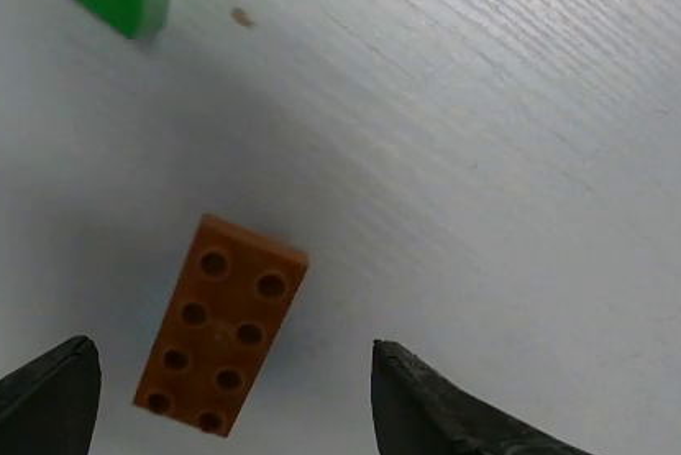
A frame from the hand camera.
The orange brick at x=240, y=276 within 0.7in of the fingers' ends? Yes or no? No
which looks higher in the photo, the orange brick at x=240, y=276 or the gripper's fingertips The orange brick at x=240, y=276
